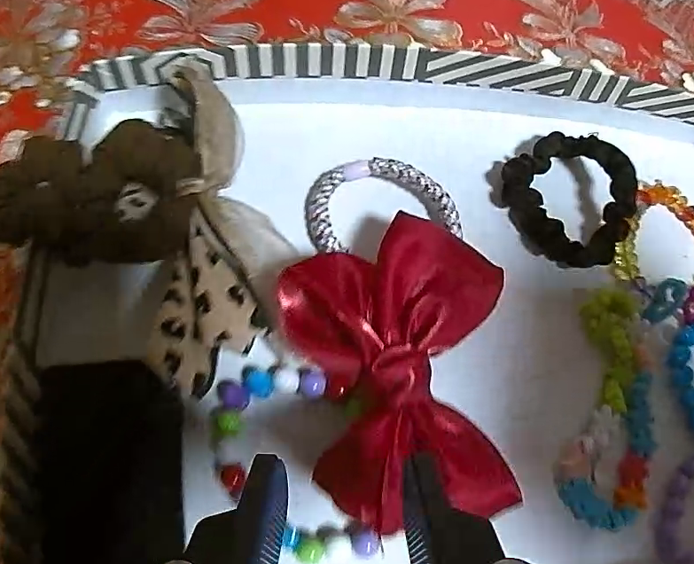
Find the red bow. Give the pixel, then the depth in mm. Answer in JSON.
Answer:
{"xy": [395, 356], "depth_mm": 171}

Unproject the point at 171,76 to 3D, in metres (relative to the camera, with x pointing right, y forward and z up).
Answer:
(-0.076, 0.219, 0.091)

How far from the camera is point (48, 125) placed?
237mm

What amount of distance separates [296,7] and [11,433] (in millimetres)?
254

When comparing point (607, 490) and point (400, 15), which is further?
point (400, 15)

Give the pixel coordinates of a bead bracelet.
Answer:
[258, 392]

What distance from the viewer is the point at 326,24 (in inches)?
10.76

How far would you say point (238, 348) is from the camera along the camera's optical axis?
0.17 m

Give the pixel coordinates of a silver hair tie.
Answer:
(378, 197)

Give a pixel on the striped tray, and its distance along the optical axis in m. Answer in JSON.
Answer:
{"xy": [435, 68], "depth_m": 0.225}

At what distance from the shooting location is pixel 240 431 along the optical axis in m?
0.18

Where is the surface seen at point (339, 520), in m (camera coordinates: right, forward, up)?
(-0.002, 0.172, -0.080)

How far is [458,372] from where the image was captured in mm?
196

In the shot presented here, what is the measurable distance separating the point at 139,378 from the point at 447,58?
0.18 meters

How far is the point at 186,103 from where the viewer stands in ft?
0.65

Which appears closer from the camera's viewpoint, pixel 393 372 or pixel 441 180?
pixel 393 372

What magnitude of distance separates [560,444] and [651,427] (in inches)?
1.72

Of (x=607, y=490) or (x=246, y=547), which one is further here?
(x=607, y=490)

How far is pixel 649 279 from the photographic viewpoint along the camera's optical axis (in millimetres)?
218

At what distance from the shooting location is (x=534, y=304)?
8.24 inches

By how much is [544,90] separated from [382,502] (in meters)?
0.19
